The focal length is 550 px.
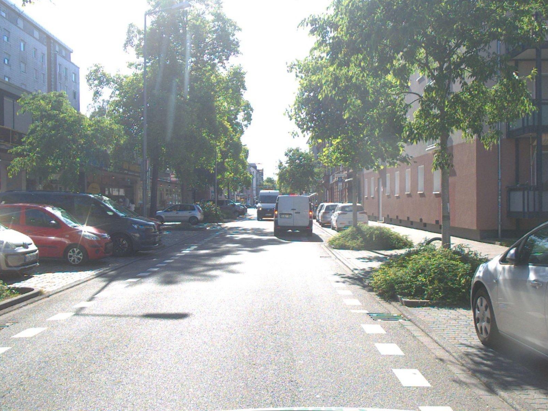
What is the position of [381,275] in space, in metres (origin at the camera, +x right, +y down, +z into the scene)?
(2.00, 1.24, 10.21)

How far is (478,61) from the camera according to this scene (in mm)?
8910

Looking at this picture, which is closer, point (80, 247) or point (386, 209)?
point (80, 247)

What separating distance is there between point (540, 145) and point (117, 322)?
1820cm

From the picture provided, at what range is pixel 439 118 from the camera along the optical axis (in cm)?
933

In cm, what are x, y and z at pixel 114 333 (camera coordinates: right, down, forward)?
(-196, 149, 689)

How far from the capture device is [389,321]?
7422mm

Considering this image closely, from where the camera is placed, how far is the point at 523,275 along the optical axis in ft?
17.2

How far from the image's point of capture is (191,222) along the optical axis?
40236 millimetres

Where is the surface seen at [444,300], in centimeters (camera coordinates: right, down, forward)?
(266, 141, 854)

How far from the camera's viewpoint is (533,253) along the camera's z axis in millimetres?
5198

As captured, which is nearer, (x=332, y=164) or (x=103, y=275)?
(x=103, y=275)

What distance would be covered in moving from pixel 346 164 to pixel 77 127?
31.8ft

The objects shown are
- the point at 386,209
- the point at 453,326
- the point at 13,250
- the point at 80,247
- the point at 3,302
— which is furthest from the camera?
the point at 386,209

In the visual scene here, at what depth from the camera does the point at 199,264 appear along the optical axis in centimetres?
1474

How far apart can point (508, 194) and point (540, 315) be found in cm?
1699

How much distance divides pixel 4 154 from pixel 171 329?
20.7m

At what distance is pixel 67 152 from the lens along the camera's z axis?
736 inches

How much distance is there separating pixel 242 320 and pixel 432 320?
2.57 m

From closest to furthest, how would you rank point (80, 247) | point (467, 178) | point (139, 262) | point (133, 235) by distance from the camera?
1. point (80, 247)
2. point (139, 262)
3. point (133, 235)
4. point (467, 178)

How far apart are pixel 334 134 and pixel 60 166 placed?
9.48 meters

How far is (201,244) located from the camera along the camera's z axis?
21.9m

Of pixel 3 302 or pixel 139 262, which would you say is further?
pixel 139 262
